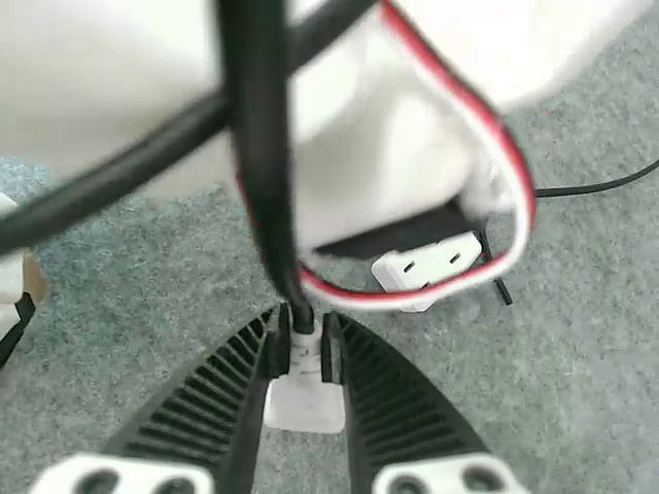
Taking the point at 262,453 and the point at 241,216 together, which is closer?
the point at 262,453

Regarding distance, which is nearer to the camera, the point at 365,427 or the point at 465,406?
the point at 365,427

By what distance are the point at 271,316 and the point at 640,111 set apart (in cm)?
28.4

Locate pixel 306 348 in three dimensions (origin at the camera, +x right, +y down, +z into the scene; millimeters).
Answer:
(-9, 29, 131)

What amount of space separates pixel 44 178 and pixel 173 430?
17.8 centimetres

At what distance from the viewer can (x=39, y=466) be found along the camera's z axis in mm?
191

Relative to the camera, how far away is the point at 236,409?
92mm

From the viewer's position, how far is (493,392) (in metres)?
0.23

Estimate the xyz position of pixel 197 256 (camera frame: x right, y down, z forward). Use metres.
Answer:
(-0.068, 0.004, 0.221)

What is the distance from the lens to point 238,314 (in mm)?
219

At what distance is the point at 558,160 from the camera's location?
271 millimetres

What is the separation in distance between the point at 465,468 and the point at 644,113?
0.30 meters

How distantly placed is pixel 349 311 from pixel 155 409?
14.7 cm

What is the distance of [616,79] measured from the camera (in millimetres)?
293

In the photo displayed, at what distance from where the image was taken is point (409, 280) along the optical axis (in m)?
0.21

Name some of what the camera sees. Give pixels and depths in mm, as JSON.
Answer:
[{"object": "slotted socket", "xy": [427, 268], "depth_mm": 217}]

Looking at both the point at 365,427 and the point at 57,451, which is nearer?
the point at 365,427

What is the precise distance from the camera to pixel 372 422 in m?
0.09
